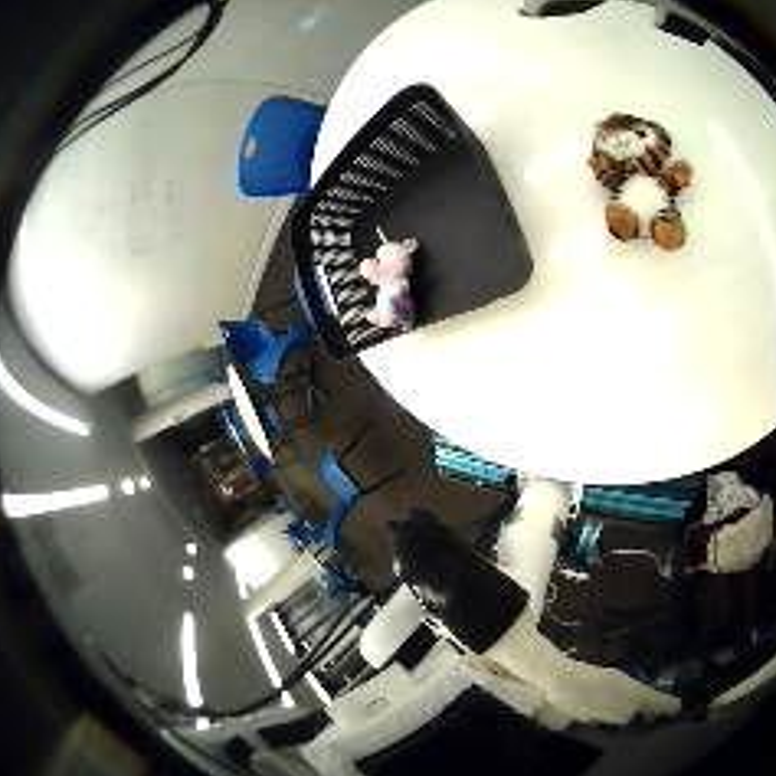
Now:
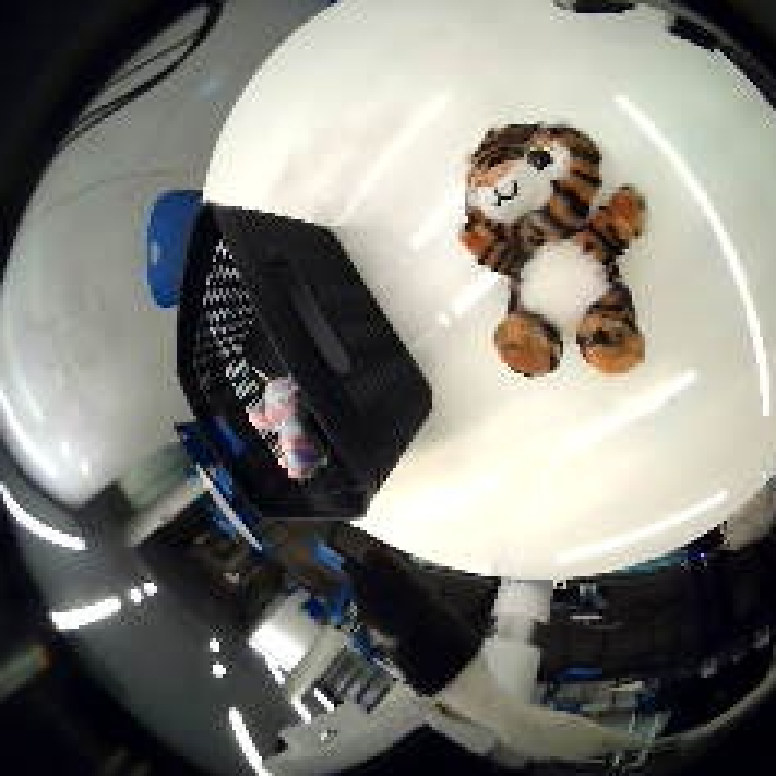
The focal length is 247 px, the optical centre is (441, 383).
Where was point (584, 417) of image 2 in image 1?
[642, 306]
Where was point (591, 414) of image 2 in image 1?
[647, 305]
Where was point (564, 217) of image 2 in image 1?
[649, 165]
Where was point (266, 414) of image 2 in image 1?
[377, 267]
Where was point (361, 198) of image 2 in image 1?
[512, 126]
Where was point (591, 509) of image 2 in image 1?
[633, 397]
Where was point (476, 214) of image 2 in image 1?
[601, 151]
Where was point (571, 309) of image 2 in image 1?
[646, 211]
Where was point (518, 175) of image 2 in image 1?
[628, 138]
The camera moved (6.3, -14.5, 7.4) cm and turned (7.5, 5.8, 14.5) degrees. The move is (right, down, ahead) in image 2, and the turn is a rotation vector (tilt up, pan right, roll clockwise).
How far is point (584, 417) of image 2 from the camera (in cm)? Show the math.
Match in image 1: (642, 306)
Lens distortion: too large to triangulate
Depth by eye ≈ 20.2 cm
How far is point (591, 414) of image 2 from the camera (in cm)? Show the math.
Match in image 1: (647, 305)
Lens distortion: too large to triangulate
Depth by eye ≈ 19.8 cm
